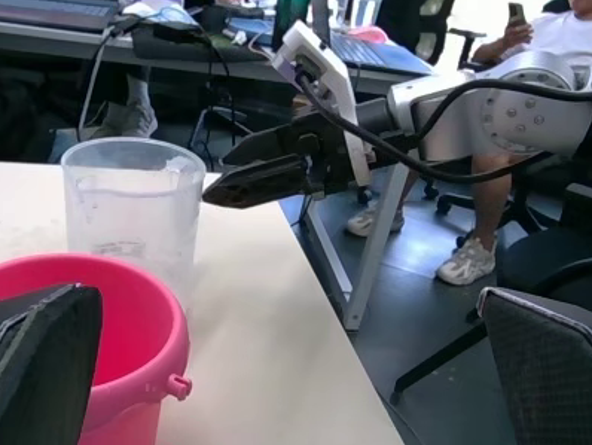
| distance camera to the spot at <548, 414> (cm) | 8 |
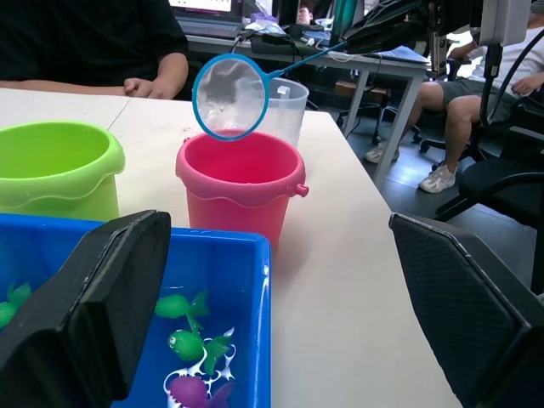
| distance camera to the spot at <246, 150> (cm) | 32 |
